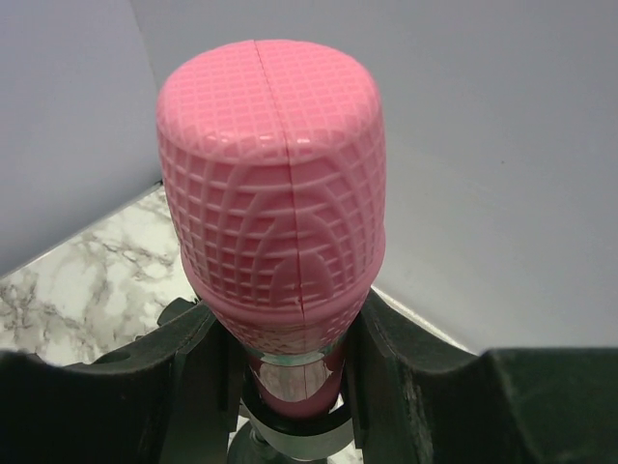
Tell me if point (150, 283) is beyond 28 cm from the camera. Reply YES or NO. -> YES
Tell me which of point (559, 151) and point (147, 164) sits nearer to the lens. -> point (559, 151)
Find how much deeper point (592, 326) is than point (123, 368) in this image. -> 30.6 cm
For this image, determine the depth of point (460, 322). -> 49.5 cm
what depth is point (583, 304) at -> 36.2 cm
